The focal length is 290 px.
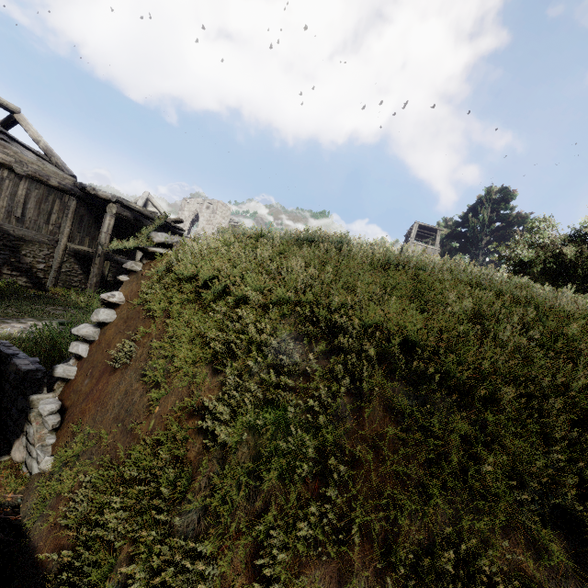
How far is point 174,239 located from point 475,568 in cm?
447

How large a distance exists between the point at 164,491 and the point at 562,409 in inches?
100

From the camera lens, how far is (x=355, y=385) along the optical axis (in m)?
2.17

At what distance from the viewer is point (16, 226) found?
1167 centimetres

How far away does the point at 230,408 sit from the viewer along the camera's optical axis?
2.25 meters

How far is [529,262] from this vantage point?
12703 mm

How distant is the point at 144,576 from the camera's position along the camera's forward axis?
1.68 m

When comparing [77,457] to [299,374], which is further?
[77,457]

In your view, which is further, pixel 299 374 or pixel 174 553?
pixel 299 374

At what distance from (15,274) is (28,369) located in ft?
38.0

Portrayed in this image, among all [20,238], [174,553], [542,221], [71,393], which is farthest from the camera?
[542,221]

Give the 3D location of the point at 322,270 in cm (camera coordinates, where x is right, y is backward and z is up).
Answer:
(28, -294, 23)

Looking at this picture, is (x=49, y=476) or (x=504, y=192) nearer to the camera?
(x=49, y=476)

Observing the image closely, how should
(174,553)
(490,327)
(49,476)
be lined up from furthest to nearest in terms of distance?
(49,476)
(490,327)
(174,553)

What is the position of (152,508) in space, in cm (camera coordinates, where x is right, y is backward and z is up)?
(-91, -188, -137)

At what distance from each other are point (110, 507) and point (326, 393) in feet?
5.34

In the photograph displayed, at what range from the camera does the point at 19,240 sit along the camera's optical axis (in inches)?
466

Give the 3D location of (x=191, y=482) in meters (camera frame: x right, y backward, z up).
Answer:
(-0.70, -2.02, -1.29)

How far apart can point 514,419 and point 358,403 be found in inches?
36.8

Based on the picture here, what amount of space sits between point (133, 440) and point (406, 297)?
269 centimetres

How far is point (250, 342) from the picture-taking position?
8.58 feet

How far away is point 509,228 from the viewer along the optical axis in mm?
31281

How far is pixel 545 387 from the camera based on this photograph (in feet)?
5.93
